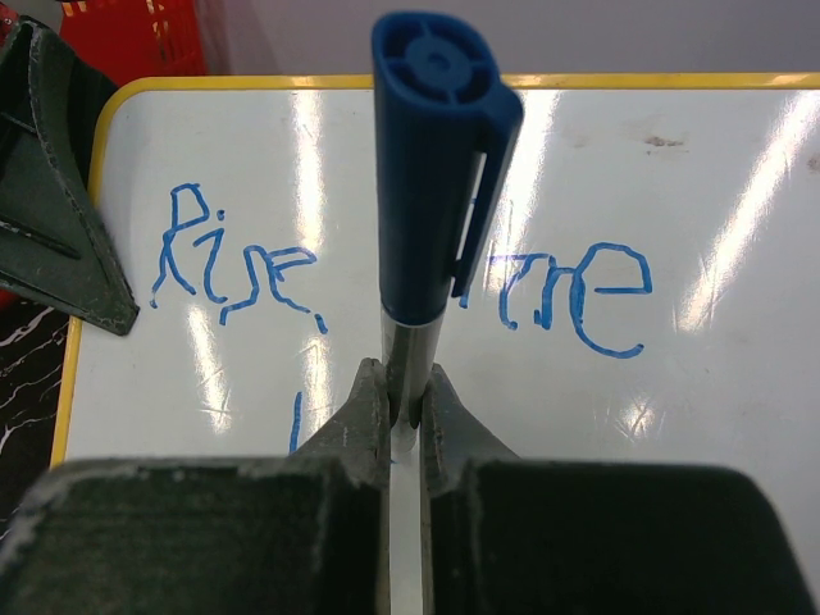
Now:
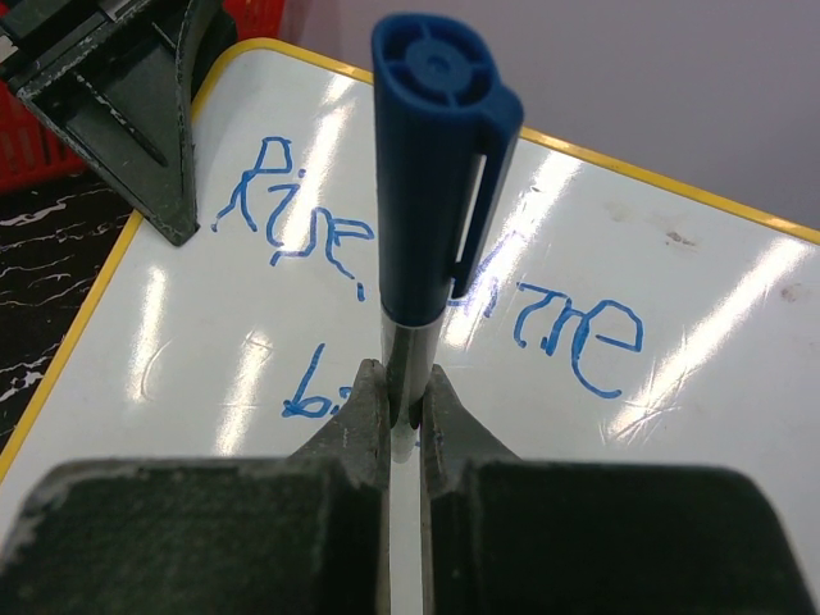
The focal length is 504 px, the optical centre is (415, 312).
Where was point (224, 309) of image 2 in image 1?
[190, 387]
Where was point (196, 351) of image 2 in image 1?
[175, 441]
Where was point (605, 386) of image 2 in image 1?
[622, 344]
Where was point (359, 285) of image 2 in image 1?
[317, 316]
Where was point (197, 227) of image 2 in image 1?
[137, 309]
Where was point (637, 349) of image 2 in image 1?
[647, 290]
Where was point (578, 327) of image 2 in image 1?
[571, 286]
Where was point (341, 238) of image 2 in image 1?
[283, 272]
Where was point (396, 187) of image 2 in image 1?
on the gripper
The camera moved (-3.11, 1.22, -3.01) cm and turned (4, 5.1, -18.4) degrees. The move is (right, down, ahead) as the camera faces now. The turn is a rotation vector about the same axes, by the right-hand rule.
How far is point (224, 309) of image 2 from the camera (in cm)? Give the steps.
In image 1: (190, 387)
Lens distortion: small
Corrected for the turn = (190, 387) rotated by (-4, -5.1, 18.4) degrees = (114, 340)
Shift in x = 114 - 224 = -110 px
Pixels from centre = 114 - 415 = -301 px
Depth = (focal length · move right - pixels from centre · move ahead) / shift = (504 · (-3.11) - (-301) · (-3.01)) / (-110) = (-1567.44 - 906.01) / (-110) = -2473.45 / (-110) = 22.5 cm
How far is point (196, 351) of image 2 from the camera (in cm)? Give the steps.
In image 1: (175, 441)
Lens distortion: small
Corrected for the turn = (175, 441) rotated by (-4, -5.1, 18.4) degrees = (77, 390)
Shift in x = 77 - 196 = -119 px
Pixels from centre = 77 - 415 = -338 px
Depth = (focal length · move right - pixels from centre · move ahead) / shift = (504 · (-3.11) - (-338) · (-3.01)) / (-119) = (-1567.44 - 1017.38) / (-119) = -2584.82 / (-119) = 21.7 cm
